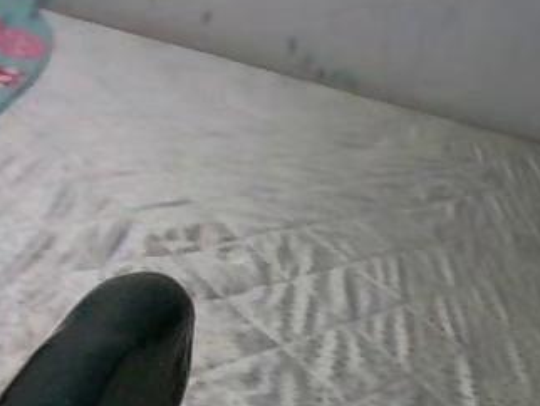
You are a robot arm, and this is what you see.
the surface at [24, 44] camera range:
127.5 centimetres.
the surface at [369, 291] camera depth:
81.2 centimetres.
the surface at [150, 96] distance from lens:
122.0 centimetres.
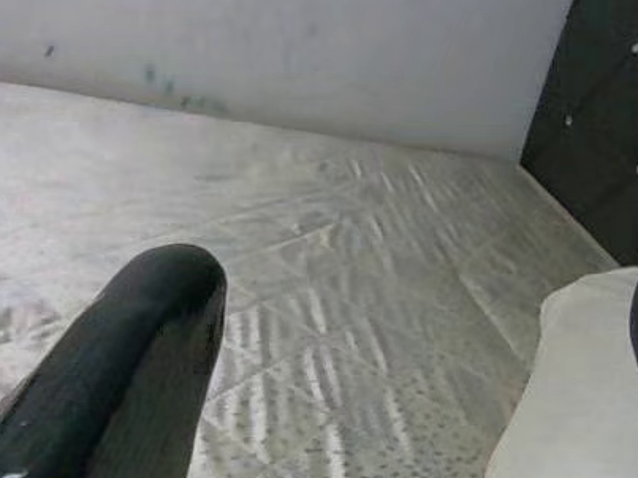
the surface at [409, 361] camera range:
75.5 centimetres.
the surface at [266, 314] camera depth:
78.6 centimetres.
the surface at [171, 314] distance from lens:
8.2 centimetres.
